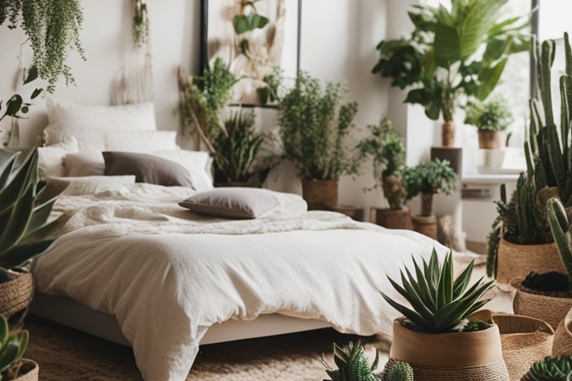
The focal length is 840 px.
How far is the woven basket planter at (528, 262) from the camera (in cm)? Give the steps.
Edges: (497, 264), (563, 264)
Real size ≈ 36.9 cm
Apparent size = 563 − 497 = 66 px
Depth = focal length × real size ÷ apparent size = 840 × 36.9 ÷ 66 = 469.6 cm
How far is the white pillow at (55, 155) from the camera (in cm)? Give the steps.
Edges: (37, 150), (77, 150)
Real size ≈ 24.8 cm
Apparent size = 77 − 37 = 40 px
Depth = focal length × real size ÷ apparent size = 840 × 24.8 ÷ 40 = 520.8 cm
